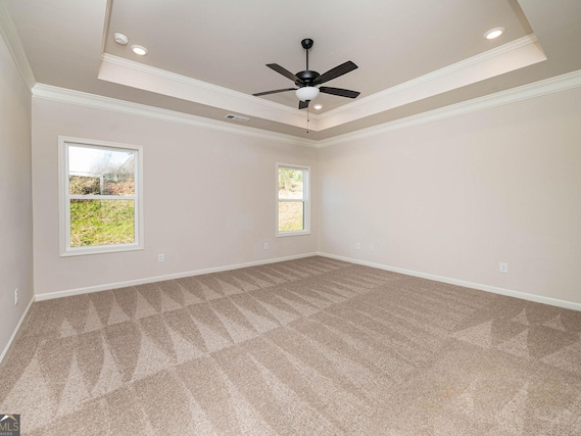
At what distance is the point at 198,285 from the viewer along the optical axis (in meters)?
3.91

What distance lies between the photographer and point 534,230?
346 centimetres

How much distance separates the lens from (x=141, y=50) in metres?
2.95

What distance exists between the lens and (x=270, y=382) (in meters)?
1.82

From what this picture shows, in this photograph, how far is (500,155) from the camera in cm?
368

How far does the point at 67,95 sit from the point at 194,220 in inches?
93.4

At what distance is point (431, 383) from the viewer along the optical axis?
1865 mm

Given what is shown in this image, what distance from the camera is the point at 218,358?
2080 millimetres

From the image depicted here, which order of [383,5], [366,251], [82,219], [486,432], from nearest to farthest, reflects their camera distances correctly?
1. [486,432]
2. [383,5]
3. [82,219]
4. [366,251]

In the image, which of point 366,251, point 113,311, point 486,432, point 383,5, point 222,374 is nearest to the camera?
point 486,432

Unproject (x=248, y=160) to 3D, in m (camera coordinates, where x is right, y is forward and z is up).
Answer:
(-0.84, 5.09, 1.13)

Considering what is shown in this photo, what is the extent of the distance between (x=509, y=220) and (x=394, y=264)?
5.99 ft

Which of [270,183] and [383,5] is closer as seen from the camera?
[383,5]

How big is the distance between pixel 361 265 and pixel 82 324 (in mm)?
4496

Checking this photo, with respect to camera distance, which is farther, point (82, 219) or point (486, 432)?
point (82, 219)

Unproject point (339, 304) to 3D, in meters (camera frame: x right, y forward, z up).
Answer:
(0.60, 3.28, -1.09)

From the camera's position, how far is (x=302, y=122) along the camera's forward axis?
16.8 feet

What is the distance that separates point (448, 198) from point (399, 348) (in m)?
2.83

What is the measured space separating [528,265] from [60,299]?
20.1 feet

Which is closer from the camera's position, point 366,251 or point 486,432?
point 486,432

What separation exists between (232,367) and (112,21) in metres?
3.38

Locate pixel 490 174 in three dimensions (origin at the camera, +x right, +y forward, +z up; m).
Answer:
(2.82, 3.77, 0.62)

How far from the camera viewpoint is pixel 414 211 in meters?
4.62
